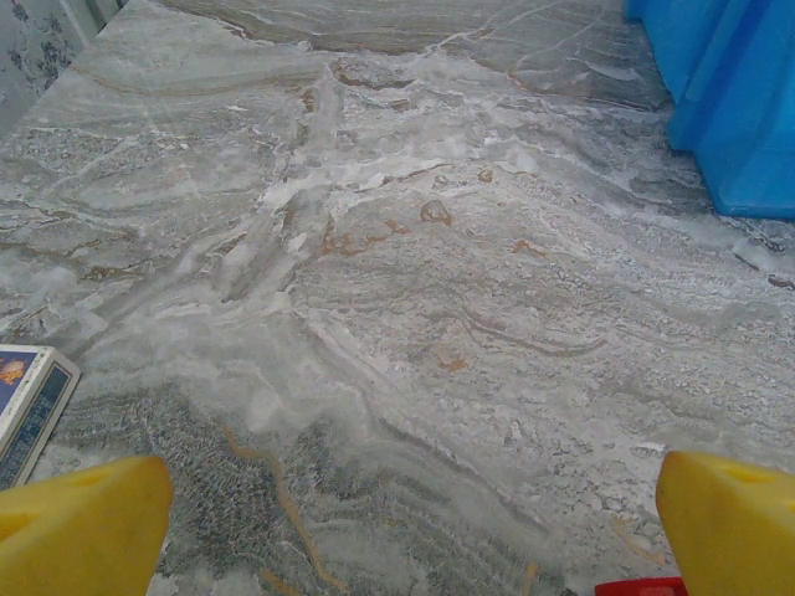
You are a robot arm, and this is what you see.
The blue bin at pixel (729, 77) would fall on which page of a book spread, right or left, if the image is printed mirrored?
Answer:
Left.
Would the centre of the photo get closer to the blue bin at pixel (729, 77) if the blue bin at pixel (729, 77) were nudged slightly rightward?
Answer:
No.
